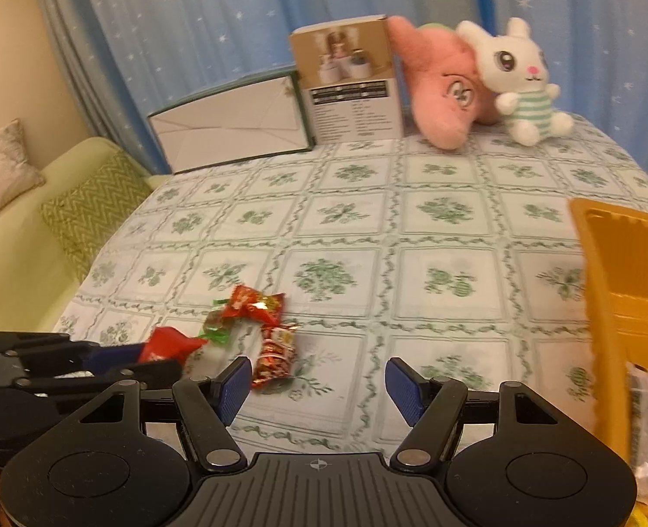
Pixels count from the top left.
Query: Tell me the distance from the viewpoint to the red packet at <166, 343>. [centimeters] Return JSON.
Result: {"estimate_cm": 20.0}
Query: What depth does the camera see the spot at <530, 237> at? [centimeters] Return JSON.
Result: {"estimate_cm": 24.9}
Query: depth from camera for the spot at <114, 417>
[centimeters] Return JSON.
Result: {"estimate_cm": 6.8}
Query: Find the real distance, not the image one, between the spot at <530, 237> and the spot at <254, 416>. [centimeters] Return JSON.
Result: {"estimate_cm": 26.8}
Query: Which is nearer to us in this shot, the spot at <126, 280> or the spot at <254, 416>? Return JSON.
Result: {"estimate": "spot at <254, 416>"}
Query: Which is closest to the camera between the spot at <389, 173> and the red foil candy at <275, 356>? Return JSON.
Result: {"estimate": "red foil candy at <275, 356>"}
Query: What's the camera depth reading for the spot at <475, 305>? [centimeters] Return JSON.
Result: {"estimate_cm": 21.7}
